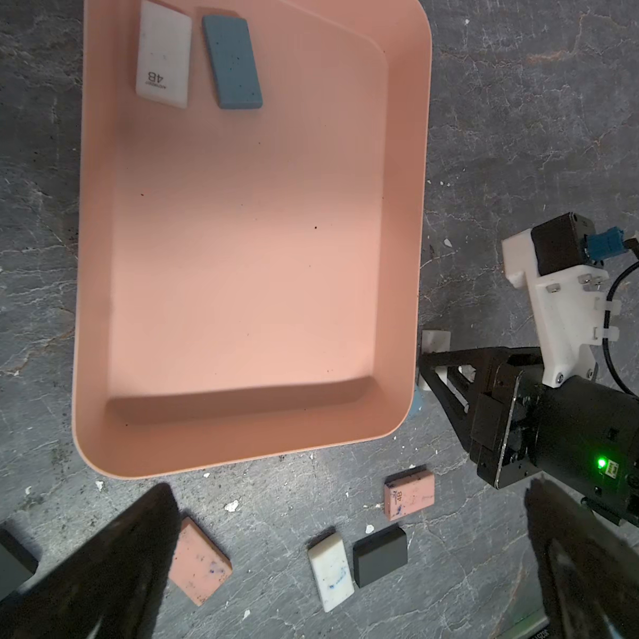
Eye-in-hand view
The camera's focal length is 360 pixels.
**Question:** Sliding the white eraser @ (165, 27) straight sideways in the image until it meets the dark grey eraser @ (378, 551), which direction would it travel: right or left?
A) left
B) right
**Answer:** B

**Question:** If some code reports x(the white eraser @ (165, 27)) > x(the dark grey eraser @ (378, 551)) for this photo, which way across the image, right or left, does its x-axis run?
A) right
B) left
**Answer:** B

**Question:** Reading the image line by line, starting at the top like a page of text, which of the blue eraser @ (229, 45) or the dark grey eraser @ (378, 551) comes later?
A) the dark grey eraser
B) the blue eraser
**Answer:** A

